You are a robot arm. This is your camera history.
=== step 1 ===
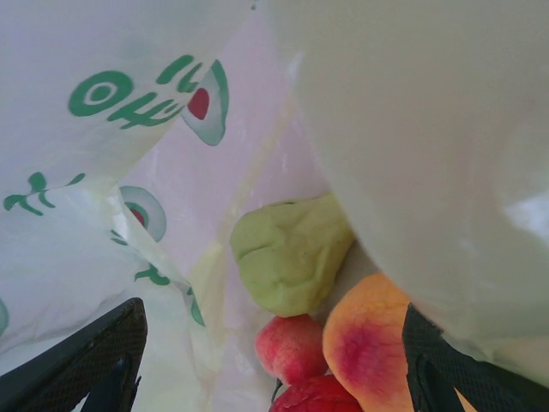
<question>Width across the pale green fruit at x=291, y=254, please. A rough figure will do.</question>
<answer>About 7 centimetres.</answer>
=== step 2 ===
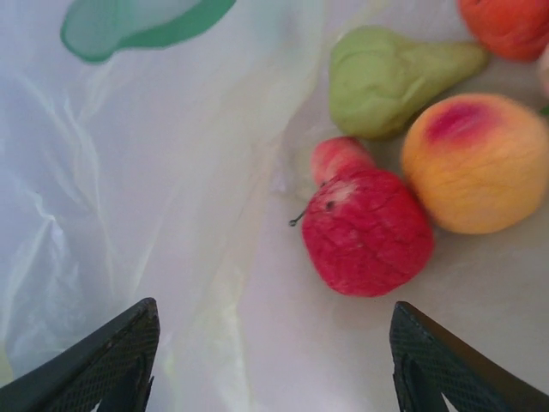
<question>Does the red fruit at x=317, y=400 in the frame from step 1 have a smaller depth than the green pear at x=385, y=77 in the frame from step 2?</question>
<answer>Yes.</answer>
